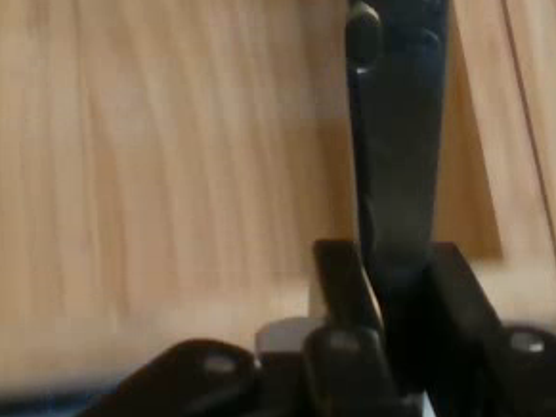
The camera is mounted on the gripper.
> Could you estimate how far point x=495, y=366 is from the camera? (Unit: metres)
0.139 m
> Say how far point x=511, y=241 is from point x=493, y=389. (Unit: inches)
7.9 in
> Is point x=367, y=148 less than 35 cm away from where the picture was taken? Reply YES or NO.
YES
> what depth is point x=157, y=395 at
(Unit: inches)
5.1 in
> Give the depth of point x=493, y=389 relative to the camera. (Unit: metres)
0.138 m
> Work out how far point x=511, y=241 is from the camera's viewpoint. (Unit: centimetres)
33.5 cm
